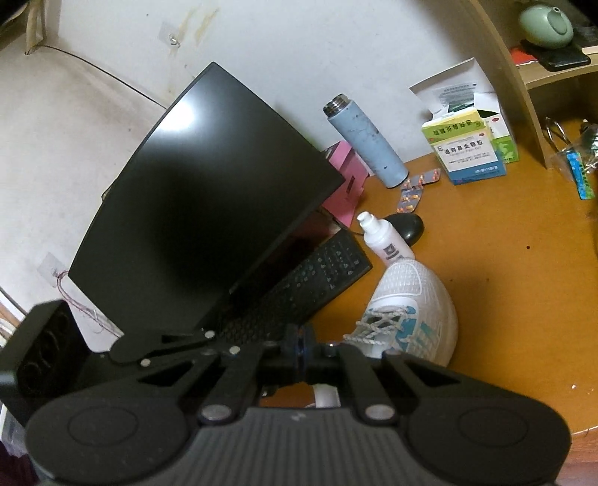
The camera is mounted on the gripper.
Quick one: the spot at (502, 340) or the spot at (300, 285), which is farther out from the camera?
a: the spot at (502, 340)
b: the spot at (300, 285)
b
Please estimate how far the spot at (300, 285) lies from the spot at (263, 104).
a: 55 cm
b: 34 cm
b
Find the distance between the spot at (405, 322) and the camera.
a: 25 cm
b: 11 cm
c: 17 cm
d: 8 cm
a
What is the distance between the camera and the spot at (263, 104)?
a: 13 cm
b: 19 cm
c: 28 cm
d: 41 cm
d
